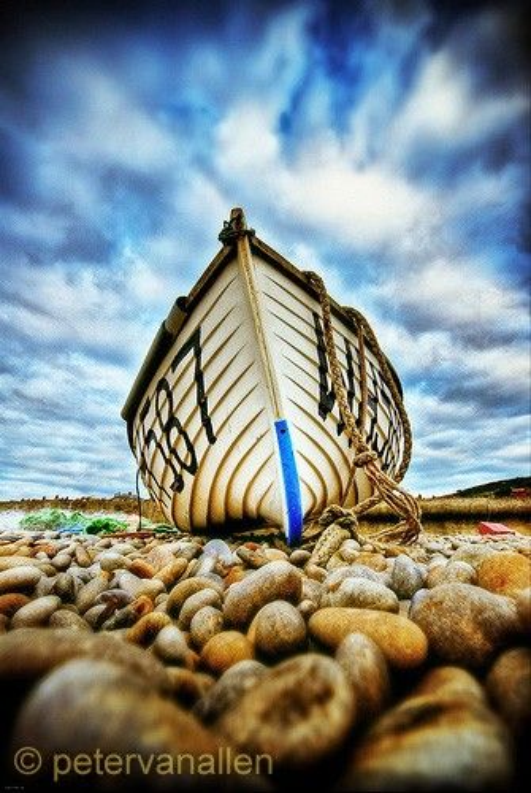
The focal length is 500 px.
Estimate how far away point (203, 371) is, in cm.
205.1
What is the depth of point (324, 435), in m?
2.004
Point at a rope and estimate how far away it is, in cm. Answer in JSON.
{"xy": [357, 435], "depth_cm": 188.0}
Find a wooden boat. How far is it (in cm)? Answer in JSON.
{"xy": [259, 400], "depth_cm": 193.9}
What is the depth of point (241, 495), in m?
2.099
